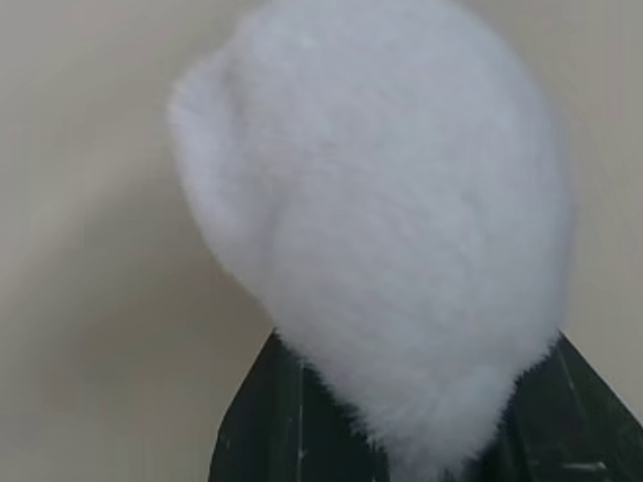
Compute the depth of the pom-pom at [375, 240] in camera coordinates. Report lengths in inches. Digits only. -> 2.5
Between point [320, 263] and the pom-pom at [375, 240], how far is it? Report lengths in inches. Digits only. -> 0.2
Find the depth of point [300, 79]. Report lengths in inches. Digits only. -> 2.8
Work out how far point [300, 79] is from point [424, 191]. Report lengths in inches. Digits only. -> 0.7
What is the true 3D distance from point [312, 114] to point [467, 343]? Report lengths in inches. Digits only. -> 1.0
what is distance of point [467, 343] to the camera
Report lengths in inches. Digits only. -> 2.5
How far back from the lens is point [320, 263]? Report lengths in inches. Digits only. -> 2.6
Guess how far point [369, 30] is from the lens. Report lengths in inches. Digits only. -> 2.9
